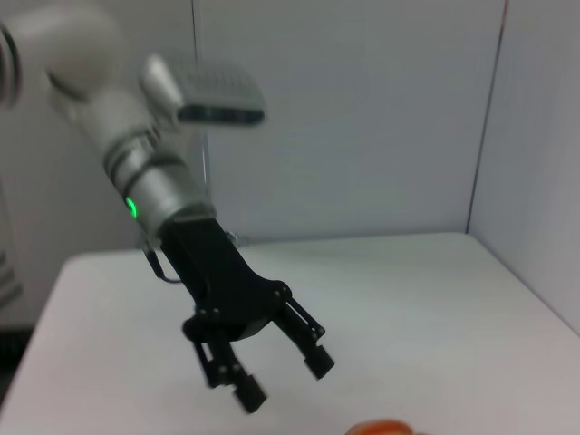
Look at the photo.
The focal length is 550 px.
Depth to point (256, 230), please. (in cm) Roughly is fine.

80 centimeters

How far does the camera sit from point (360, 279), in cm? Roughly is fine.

69 centimeters

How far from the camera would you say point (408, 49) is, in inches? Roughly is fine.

28 inches

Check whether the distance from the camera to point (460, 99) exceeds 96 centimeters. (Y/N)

N

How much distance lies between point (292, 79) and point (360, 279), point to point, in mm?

273 millimeters

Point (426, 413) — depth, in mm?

487 millimeters

